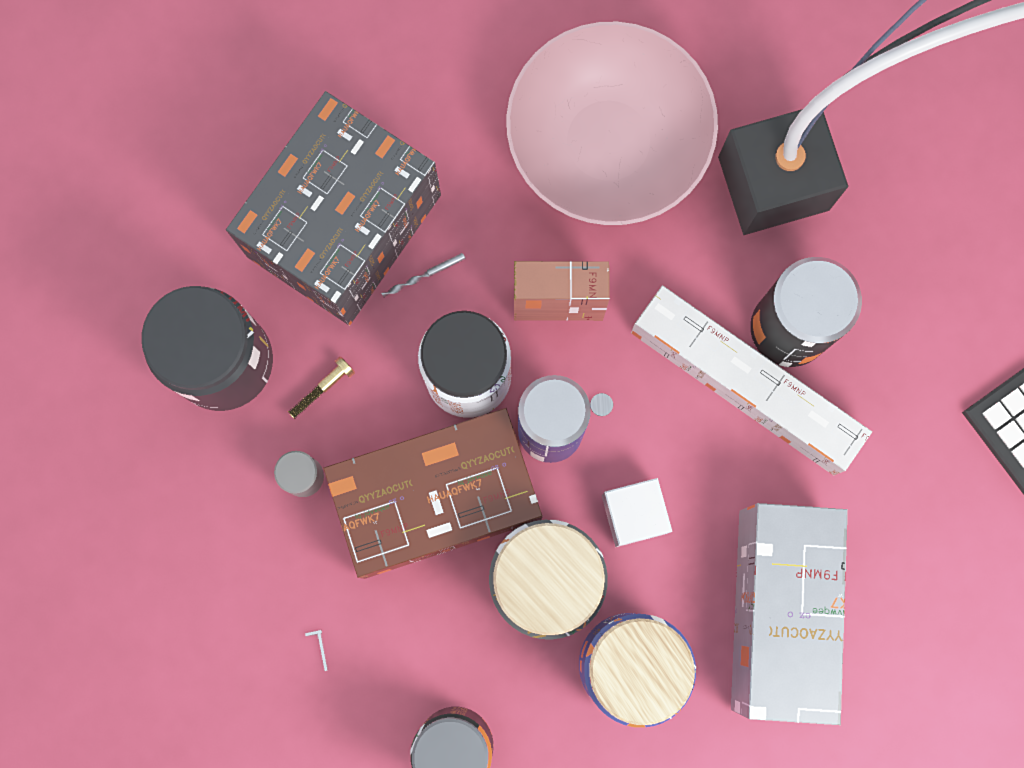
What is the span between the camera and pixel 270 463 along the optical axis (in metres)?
1.21

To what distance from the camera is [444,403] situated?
1151 millimetres

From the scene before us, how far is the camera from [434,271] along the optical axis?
1.22 meters

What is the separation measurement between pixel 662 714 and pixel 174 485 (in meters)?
0.44

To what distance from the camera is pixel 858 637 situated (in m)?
1.18

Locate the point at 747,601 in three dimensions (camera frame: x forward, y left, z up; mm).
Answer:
(1125, -180, -166)

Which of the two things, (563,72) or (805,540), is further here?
(563,72)

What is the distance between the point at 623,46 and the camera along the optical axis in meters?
1.23

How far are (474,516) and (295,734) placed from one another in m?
0.23

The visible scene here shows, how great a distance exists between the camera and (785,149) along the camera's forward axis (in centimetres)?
114.1

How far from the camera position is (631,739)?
1.17m

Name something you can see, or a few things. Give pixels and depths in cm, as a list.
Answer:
- can [806,311]: 109.8 cm
- box [432,494]: 114.4 cm

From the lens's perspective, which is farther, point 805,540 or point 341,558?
point 341,558

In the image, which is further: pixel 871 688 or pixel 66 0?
pixel 66 0

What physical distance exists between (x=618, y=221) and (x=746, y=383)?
16.5 cm

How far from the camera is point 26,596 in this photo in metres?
1.19

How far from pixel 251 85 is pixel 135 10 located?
12.2 cm

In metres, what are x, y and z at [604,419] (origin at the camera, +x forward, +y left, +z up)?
(1.210, -0.076, -0.029)
